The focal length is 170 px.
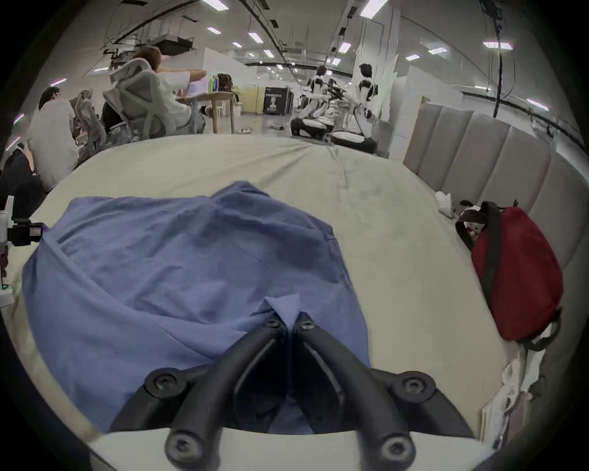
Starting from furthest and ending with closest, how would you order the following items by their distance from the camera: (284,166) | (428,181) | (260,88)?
(260,88) > (428,181) > (284,166)

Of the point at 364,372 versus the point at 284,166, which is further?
the point at 284,166

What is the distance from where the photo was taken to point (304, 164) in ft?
1.435

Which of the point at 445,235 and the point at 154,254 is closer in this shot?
the point at 154,254

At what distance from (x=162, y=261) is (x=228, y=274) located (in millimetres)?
81

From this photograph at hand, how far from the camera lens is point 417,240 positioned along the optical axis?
25.6 centimetres

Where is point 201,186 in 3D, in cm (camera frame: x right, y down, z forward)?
(-17.7, -9.4, 29.3)

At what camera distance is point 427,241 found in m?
0.258

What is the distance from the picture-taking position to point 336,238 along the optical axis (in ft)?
0.758

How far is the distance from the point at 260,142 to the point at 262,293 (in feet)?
1.950

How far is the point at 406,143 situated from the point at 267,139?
2613mm

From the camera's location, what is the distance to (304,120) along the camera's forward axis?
9.575 feet

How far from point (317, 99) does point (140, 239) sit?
11.747 feet

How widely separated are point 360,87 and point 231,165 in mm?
2585

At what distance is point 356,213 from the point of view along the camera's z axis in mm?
287

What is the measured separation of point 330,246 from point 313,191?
16.2 cm

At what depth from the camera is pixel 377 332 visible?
5.42 inches

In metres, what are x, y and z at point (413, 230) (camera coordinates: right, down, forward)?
(0.221, -0.010, 0.277)

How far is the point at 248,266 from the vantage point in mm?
165

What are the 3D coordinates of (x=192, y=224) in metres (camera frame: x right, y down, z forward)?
(-0.122, -0.014, 0.185)

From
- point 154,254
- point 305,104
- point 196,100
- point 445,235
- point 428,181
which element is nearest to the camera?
point 154,254

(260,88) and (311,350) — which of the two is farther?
(260,88)

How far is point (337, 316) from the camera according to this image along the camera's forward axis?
0.139 meters
